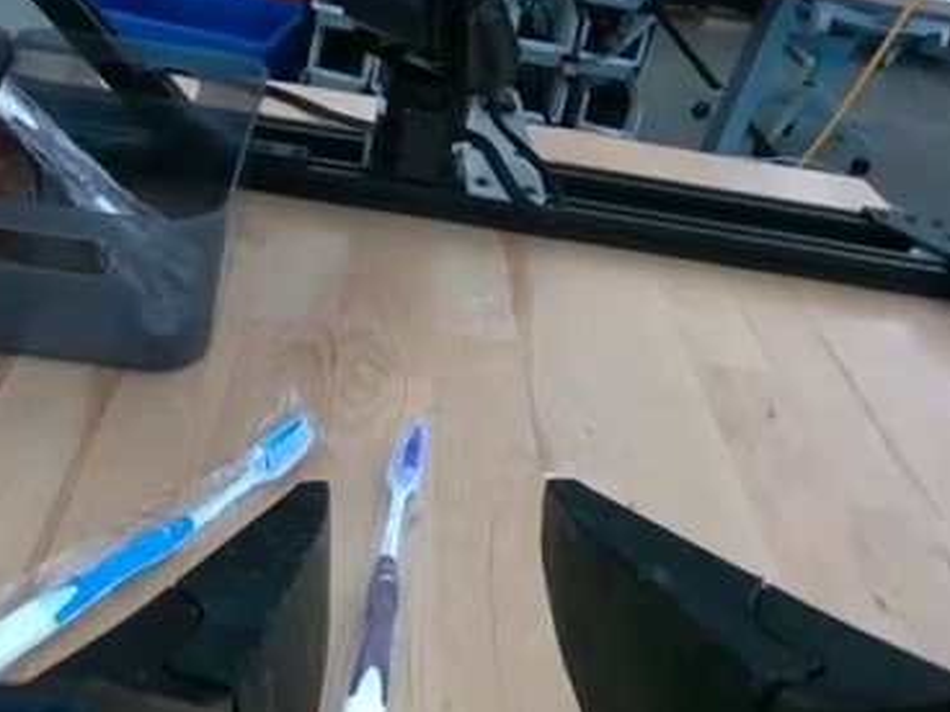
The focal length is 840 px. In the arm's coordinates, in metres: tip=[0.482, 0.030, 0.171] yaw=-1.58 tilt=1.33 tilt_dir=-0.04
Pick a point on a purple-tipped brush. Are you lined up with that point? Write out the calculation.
Purple-tipped brush: at (388, 550)
Going straight down, the gripper lands: below the picture
Error right in the picture ≈ 0.022 m
Error up in the picture ≈ 0.139 m
Picture right, in the arm's axes = (cos(yaw), sin(yaw)) = (cos(-1.58), sin(-1.58)) = (-0.009, -1.000)
Picture up, in the arm's axes = (-sin(yaw), cos(yaw)) = (1.000, -0.009)
Move = error right × picture right + error up × picture up = 0.022 × (-0.009, -1.000) + 0.139 × (1.000, -0.009) = (0.139, -0.023) m
New position = tip + move = (0.482, 0.030) + (0.139, -0.023) = (0.621, 0.007) m
Distance to move = √(0.139² + (-0.023)²) = 0.141 m
Lined up (within 0.02 m)? 0.141 ≥ 0.02, so no
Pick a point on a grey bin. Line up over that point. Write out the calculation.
Grey bin: at (78, 223)
Going straight down, the gripper lands: below the picture
Error right in the picture ≈ -0.109 m
Error up in the picture ≈ 0.216 m
Picture right, in the arm's axes = (cos(yaw), sin(yaw)) = (cos(-1.58), sin(-1.58)) = (-0.009, -1.000)
Picture up, in the arm's axes = (-sin(yaw), cos(yaw)) = (1.000, -0.009)
Move = error right × picture right + error up × picture up = -0.109 × (-0.009, -1.000) + 0.216 × (1.000, -0.009) = (0.217, 0.107) m
New position = tip + move = (0.482, 0.030) + (0.217, 0.107) = (0.699, 0.137) m
Distance to move = √(0.217² + 0.107²) = 0.242 m
Lined up before moving (within 0.02 m)? 0.242 ≥ 0.02, so no
